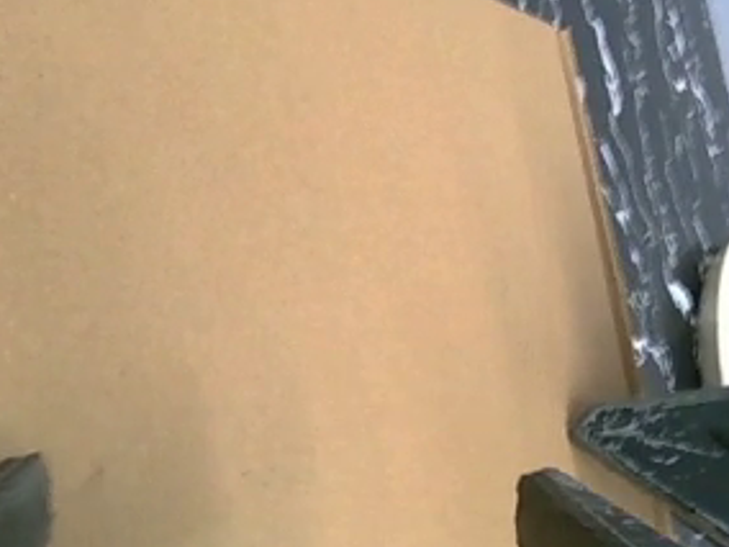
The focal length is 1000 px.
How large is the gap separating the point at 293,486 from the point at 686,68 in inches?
21.08

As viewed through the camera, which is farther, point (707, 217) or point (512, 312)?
point (707, 217)

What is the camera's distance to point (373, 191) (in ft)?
0.780

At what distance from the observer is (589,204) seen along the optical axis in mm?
335

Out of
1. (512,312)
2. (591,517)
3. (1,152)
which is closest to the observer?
(591,517)

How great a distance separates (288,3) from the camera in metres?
0.230

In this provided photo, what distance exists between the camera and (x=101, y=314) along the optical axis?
6.56 inches

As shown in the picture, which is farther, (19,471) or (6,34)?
(6,34)

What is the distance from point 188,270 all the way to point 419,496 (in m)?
0.078

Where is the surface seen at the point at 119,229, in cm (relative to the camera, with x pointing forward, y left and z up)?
(17.4, 4.3, 0.8)

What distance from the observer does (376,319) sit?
22.7 cm

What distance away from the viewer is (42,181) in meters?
0.165

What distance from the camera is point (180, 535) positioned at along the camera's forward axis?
0.168m

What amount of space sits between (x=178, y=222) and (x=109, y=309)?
0.083 feet

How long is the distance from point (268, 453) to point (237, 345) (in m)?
0.022

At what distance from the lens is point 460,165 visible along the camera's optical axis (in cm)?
27.3

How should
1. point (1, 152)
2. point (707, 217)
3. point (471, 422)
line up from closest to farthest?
point (1, 152) → point (471, 422) → point (707, 217)

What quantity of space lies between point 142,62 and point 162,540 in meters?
0.088

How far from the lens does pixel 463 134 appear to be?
278mm

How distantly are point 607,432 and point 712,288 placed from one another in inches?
12.24

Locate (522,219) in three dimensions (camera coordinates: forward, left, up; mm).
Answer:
(295, -45, 15)

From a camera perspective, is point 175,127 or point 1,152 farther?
point 175,127

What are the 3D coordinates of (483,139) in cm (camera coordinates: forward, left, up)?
(28.7, -3.3, 3.7)
